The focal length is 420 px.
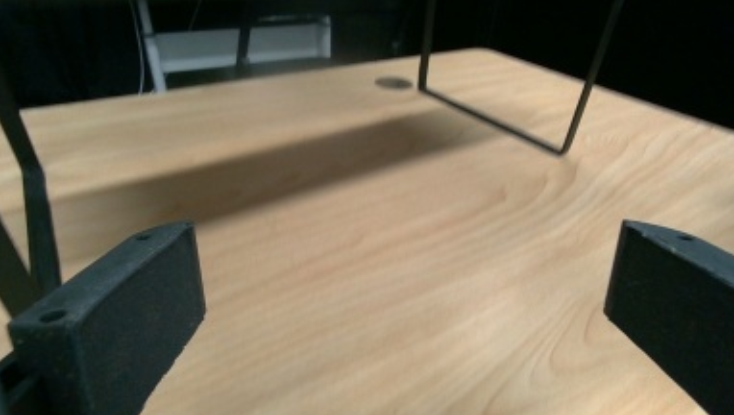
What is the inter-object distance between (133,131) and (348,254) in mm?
218

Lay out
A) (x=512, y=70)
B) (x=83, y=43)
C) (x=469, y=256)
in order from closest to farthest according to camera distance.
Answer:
1. (x=469, y=256)
2. (x=512, y=70)
3. (x=83, y=43)

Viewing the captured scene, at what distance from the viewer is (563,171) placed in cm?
28.9

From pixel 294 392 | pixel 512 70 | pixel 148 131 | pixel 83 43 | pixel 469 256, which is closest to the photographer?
pixel 294 392

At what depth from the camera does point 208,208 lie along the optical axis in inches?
9.22

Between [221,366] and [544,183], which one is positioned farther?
[544,183]

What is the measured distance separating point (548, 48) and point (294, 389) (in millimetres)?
1421

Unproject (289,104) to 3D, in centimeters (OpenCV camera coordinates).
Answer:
(-7.0, -9.3, 37.8)

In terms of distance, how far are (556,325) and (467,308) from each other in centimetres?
3.7

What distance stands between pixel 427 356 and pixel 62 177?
242mm

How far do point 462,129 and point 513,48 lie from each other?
1231mm

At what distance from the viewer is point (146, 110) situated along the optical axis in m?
0.35

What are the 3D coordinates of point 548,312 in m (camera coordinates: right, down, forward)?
(0.079, 0.046, 0.181)

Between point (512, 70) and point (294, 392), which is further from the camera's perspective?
point (512, 70)

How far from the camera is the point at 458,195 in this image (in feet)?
0.84

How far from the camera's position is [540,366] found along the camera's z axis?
15.8 centimetres

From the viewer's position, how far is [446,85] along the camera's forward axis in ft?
1.41

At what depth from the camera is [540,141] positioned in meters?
0.32

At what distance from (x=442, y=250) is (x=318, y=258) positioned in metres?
0.06

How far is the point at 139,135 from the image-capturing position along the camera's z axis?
1.018ft

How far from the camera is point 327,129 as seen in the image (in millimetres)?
331

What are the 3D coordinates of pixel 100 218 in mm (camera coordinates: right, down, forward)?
(-143, 6, 221)
